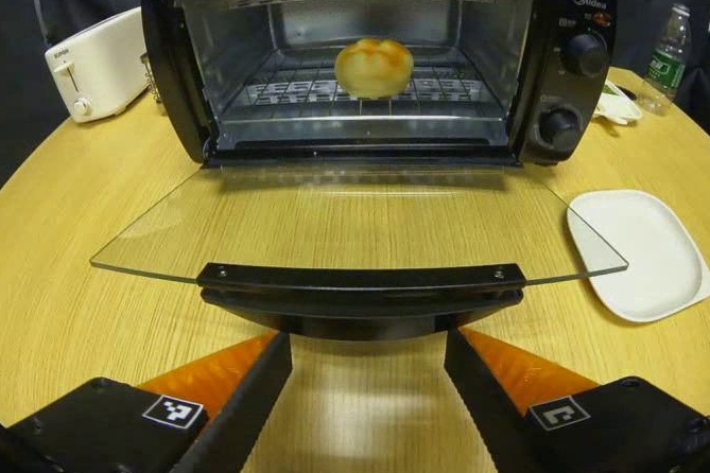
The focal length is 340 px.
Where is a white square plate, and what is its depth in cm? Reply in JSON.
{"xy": [639, 252], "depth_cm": 19.5}
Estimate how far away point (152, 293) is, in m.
0.19
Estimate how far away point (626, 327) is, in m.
0.16
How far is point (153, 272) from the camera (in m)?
0.20
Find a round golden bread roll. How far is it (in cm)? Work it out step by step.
Location: (374, 67)
Opposite edges: (334, 68), (413, 68)
Span in the image = 413 - 334 = 79 px
Physical span ~ 6.3 cm
Depth = focal length * physical span / span in the image = 340 * 6.3 / 79 = 27.1 cm
